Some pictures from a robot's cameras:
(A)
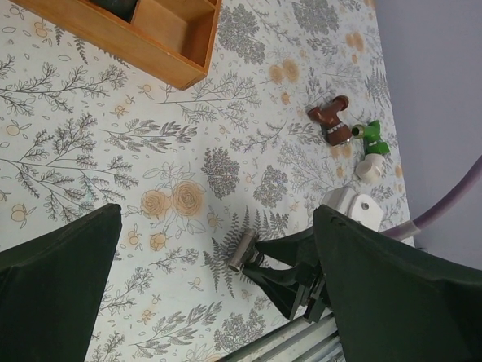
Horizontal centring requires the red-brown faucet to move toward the left.
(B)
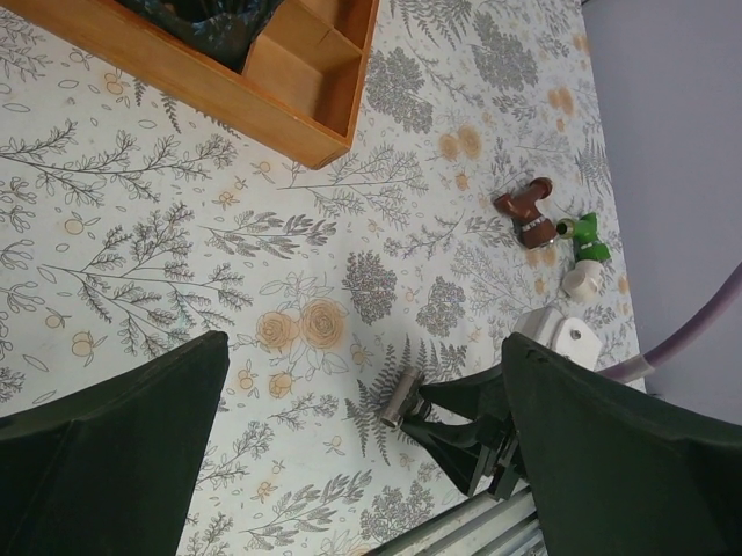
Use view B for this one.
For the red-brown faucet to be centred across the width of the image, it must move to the left.
